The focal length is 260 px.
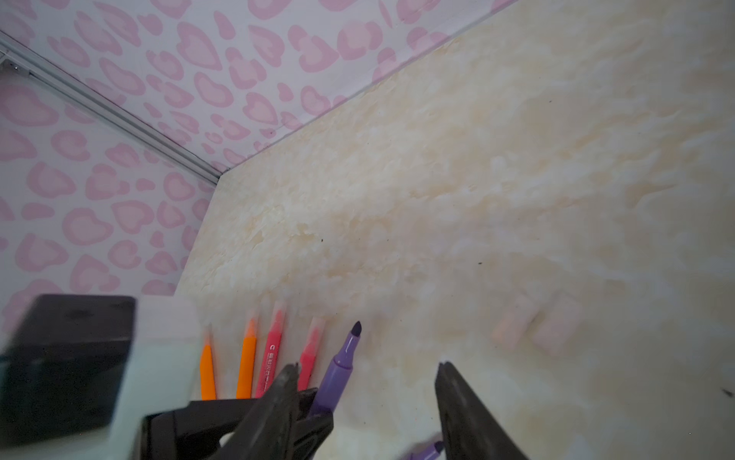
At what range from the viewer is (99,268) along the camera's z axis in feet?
1.740

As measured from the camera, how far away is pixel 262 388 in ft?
0.954

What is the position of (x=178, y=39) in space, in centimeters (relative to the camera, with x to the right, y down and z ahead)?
(-31.6, -30.4, 43.5)

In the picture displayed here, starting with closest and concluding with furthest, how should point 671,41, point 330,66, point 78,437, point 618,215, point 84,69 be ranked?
point 78,437 < point 618,215 < point 671,41 < point 330,66 < point 84,69

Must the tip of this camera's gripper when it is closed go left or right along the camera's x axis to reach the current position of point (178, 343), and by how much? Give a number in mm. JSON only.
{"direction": "left", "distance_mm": 59}

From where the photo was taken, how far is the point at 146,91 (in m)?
0.531

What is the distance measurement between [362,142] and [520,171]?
22.2 centimetres

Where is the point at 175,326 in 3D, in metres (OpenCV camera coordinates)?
(-0.064, 0.030, 0.087)

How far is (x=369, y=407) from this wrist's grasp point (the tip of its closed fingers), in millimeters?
156

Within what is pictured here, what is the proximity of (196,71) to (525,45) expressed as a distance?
1.763 ft

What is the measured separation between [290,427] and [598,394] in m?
0.176

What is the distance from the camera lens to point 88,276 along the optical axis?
51.5 cm

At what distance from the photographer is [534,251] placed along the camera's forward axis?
0.648 ft

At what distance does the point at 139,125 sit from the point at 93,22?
210 millimetres

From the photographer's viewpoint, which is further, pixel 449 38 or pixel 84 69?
pixel 84 69

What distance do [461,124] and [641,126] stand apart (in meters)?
0.143

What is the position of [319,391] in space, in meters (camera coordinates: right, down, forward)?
(-0.030, 0.099, 0.170)

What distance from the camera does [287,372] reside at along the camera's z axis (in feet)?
0.283

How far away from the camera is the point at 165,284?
2.027 feet

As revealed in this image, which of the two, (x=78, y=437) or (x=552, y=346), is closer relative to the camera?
(x=78, y=437)

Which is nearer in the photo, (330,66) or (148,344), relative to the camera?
(148,344)

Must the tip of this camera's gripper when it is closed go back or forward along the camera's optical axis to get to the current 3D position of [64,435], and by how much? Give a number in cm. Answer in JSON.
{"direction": "back", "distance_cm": 2.3}

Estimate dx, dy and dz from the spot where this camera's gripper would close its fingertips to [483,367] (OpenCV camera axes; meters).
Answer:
(0.087, 0.042, 0.092)

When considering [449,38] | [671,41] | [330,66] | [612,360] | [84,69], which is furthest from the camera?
[84,69]

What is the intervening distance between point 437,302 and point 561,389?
0.094 meters

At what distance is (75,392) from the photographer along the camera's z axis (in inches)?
2.76

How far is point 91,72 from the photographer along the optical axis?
0.504m
